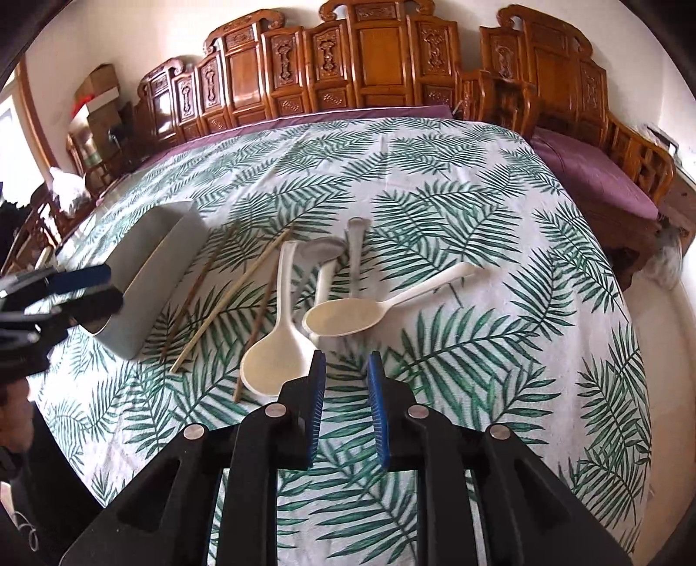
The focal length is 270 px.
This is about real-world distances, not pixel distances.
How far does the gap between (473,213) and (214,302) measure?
0.975 feet

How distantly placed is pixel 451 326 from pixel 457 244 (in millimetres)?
98

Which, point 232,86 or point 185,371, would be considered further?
point 232,86

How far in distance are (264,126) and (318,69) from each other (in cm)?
38.0

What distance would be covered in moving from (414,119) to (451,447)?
62.3 cm

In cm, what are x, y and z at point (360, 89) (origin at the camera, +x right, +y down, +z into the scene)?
(6.3, -92.1, 95.0)

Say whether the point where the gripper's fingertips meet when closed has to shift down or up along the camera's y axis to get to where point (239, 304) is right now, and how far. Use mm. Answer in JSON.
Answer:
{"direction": "up", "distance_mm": 27}

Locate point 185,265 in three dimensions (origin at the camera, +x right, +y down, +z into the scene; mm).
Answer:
(-194, -34, 279)

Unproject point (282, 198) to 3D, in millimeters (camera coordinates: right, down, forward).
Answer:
(-87, -130, 343)

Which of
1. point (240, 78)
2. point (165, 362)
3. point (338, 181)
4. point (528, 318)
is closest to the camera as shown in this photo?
point (528, 318)

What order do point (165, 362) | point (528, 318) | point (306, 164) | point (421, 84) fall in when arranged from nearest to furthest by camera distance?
point (528, 318) < point (165, 362) < point (306, 164) < point (421, 84)

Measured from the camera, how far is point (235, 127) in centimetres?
118.6

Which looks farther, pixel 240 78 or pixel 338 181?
pixel 240 78

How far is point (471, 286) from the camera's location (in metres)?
0.217

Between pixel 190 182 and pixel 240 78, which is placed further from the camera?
pixel 240 78

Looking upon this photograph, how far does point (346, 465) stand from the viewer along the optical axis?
5.75 inches

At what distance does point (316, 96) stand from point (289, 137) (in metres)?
0.764

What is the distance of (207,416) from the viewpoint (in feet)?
0.573

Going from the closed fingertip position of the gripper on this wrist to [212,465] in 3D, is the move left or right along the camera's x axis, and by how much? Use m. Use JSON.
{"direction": "left", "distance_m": 0.039}

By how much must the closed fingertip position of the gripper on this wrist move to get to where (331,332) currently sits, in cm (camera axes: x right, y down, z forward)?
(-1.1, -1.0, 5.6)

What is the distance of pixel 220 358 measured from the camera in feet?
0.675

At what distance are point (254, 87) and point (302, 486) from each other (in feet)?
5.052

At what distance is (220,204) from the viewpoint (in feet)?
1.203

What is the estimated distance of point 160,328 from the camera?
235mm

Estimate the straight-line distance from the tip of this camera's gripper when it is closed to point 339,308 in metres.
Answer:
0.075

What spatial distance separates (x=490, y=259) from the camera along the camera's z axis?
0.232 m

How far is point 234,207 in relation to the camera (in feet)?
1.161
